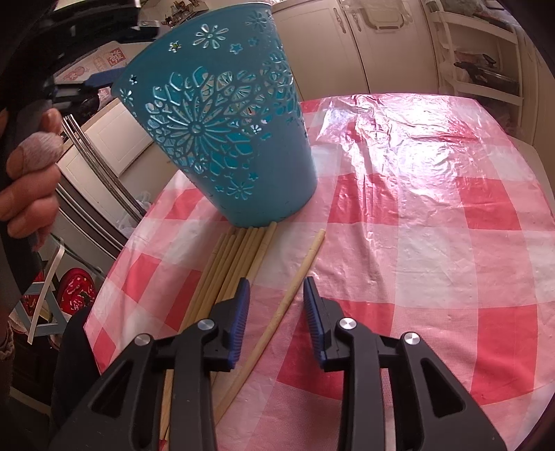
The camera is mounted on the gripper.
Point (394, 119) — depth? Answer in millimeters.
207 mm
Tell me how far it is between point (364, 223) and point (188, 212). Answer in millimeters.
200 mm
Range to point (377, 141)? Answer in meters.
0.193 m
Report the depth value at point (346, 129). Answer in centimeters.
22.8 cm
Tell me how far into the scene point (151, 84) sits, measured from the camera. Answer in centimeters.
7.9 cm
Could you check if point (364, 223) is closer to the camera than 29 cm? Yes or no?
yes
